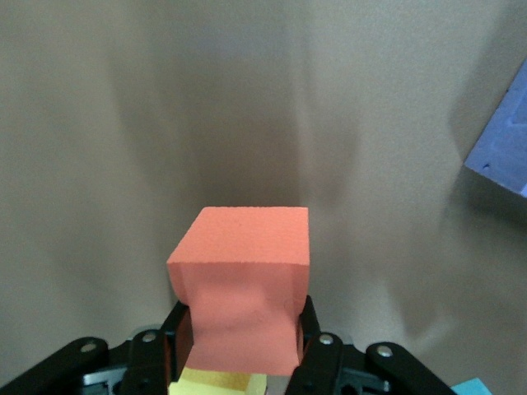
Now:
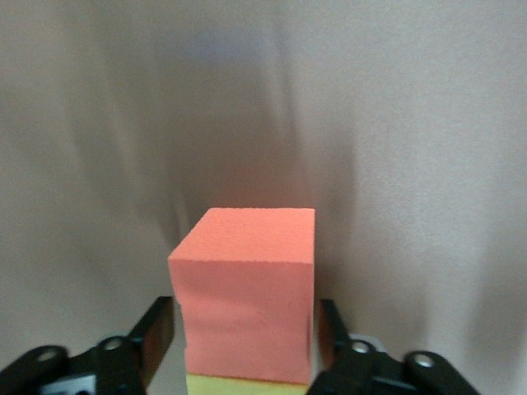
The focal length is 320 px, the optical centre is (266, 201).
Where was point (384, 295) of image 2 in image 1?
[321, 320]
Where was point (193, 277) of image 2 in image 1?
moved
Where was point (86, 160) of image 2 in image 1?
[90, 202]
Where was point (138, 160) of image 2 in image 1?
[129, 204]
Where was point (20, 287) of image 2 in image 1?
[37, 295]
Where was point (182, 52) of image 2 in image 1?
[162, 128]
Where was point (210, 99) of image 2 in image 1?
[183, 163]
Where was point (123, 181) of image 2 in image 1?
[118, 219]
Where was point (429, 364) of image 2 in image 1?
on the gripper
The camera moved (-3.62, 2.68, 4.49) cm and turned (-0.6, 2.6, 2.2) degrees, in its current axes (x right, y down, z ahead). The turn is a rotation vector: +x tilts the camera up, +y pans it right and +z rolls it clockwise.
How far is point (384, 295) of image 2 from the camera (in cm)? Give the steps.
Match in image 1: (321, 320)
Lens distortion: small
With the camera's turn undone = (321, 320) rotated by (0.6, -2.6, -2.2) degrees = (310, 313)
Disparity in x = 310 − 384 = -74 px
Pixels from centre = 310 − 266 = 44 px
Depth = (focal length × move right − pixels from centre × move ahead) / disparity = (320 × (-3.62) − 44 × 4.49) / (-74) = (-1158.4 − 197.56) / (-74) = -1355.96 / (-74) = 18.3 cm
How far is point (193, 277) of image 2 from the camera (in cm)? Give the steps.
Match in image 1: it moved, so can't triangulate
Depth ≈ 12.5 cm
